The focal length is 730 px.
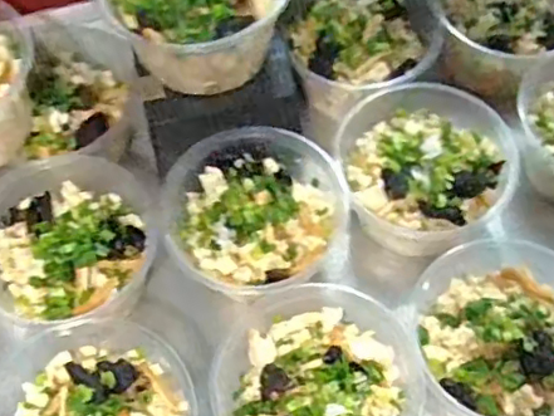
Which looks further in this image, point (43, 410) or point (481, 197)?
point (481, 197)

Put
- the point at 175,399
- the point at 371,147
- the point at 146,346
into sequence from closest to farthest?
the point at 175,399
the point at 146,346
the point at 371,147

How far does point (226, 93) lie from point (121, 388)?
0.28 m

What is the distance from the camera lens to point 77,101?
73.3 centimetres

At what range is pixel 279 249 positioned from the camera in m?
0.65

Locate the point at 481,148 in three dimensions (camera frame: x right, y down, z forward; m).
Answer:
(0.196, -0.056, 0.696)

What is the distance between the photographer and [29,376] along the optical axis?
1.998 feet

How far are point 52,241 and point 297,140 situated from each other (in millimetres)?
240

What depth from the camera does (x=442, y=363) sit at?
60.2cm

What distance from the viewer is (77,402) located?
0.57 m

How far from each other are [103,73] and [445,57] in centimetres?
37.3

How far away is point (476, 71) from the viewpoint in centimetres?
78.3

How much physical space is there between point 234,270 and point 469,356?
0.22 meters

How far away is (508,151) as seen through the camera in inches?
26.99

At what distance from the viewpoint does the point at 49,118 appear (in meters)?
0.72

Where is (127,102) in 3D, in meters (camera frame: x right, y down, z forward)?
(-0.147, -0.103, 0.745)

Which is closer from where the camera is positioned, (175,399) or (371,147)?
(175,399)

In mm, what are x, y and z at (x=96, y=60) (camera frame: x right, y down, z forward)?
(-192, -155, 809)

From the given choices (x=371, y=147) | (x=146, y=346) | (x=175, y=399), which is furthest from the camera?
(x=371, y=147)

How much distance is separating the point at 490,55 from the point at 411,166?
6.95 inches

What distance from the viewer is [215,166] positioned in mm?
693

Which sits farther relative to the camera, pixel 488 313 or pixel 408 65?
pixel 408 65

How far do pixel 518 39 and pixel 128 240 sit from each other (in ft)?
1.48
